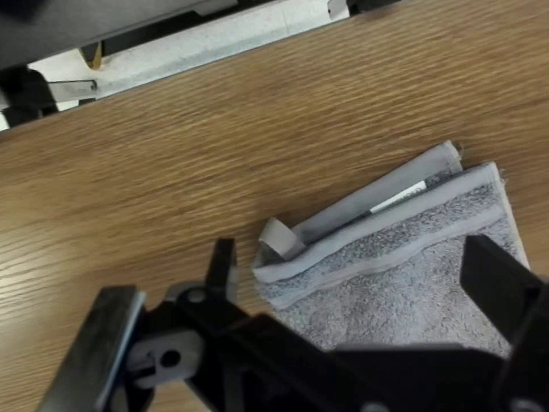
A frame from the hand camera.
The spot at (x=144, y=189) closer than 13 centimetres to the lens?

no

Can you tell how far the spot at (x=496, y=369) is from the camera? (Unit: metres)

0.088 metres

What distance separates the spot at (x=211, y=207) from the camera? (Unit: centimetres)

29.2 centimetres

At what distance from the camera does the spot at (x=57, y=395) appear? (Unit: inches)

3.2 inches

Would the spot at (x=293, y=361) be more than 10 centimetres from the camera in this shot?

no

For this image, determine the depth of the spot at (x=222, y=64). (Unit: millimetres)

267 millimetres

